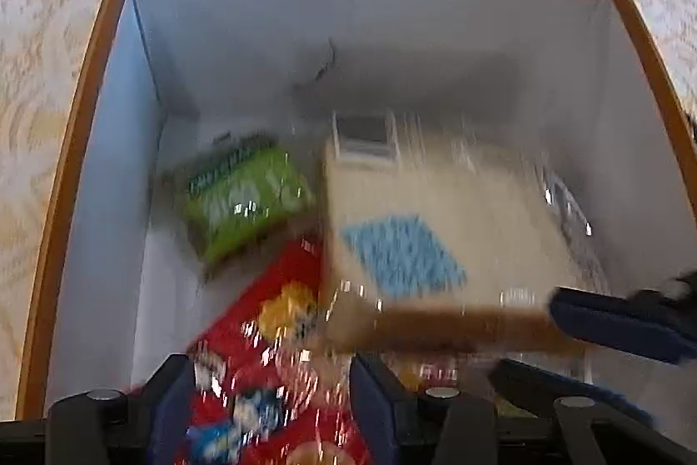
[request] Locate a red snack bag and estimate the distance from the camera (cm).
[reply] (x=267, y=381), 21 centimetres
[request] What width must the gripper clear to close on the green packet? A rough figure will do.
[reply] about 5 centimetres
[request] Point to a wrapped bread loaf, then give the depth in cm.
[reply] (x=417, y=247), 22 centimetres
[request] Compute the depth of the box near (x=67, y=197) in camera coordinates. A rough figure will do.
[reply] about 18 centimetres
